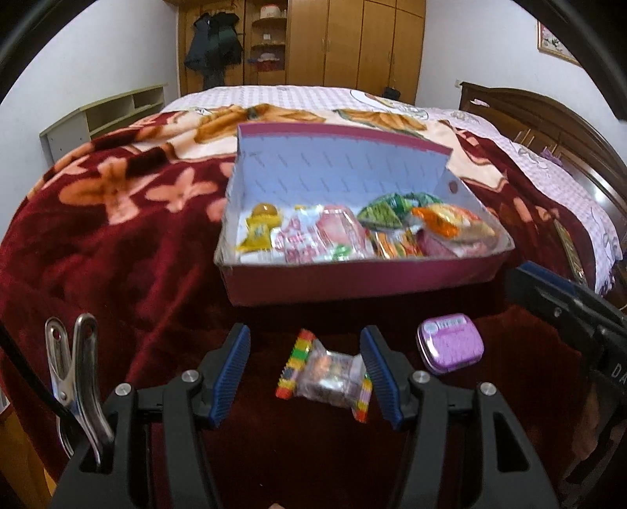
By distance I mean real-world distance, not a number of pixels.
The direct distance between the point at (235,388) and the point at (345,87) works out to 118.2 inches.
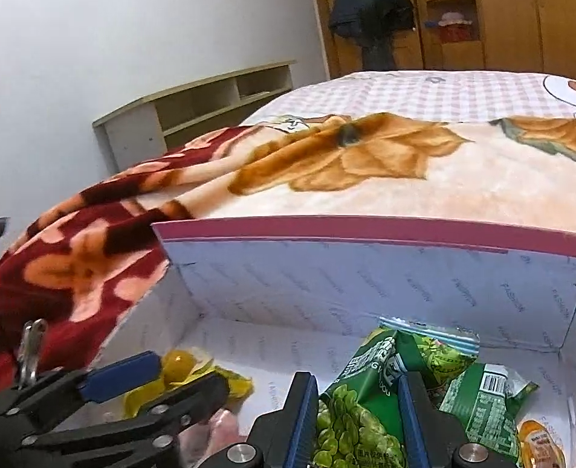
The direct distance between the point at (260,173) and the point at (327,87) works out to 24.4 inches.
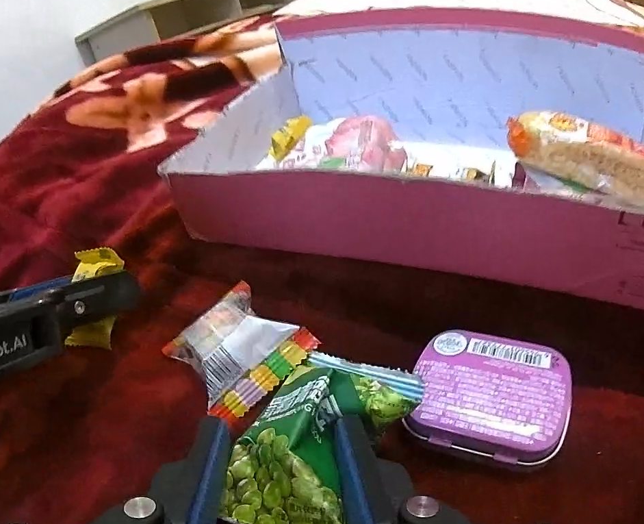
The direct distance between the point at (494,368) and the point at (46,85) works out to 65.2 inches.
